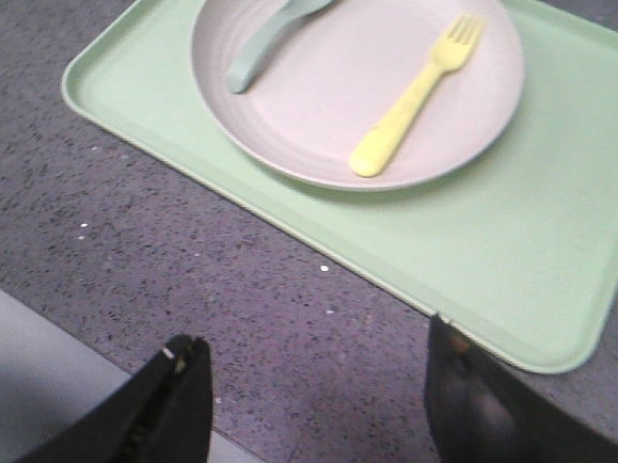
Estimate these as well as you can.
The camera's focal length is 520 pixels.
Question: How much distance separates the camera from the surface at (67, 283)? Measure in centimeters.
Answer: Approximately 31.6 centimeters

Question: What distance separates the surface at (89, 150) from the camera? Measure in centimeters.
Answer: Approximately 35.5 centimeters

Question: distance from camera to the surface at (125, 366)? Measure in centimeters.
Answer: Approximately 29.6 centimeters

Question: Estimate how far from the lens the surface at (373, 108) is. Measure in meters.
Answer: Approximately 0.368 meters

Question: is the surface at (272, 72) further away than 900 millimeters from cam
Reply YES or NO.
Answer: NO

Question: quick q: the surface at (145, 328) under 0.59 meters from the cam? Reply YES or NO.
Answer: YES

